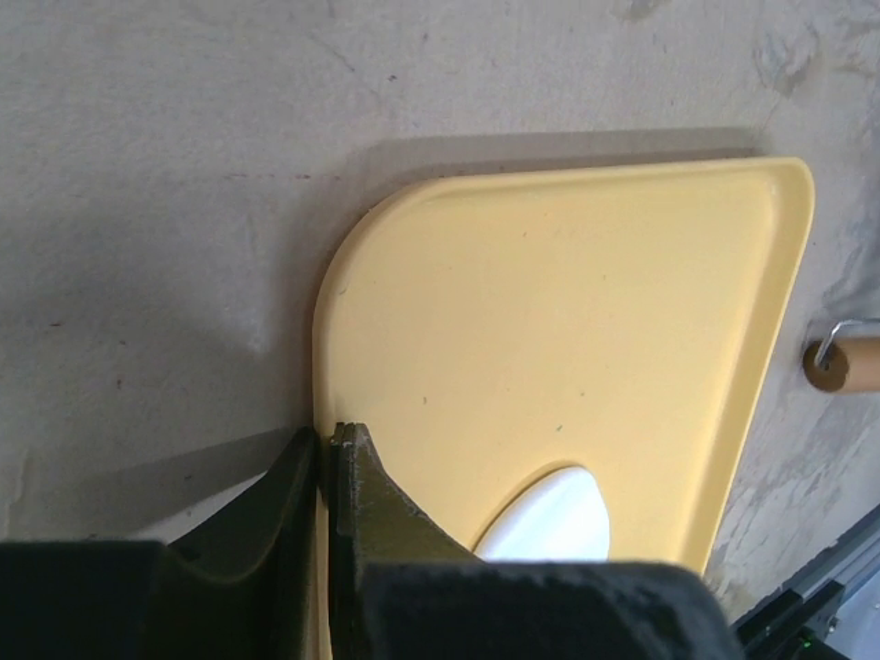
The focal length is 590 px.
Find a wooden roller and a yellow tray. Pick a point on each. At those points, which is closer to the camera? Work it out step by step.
Wooden roller: pixel (872, 363), depth ≈ 30.3 cm
Yellow tray: pixel (552, 303), depth ≈ 18.2 cm
Comparison: 18.2 < 30.3
Closer to the camera: yellow tray
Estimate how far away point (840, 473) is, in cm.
44.4
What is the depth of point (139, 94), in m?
0.10
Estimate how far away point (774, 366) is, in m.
0.30
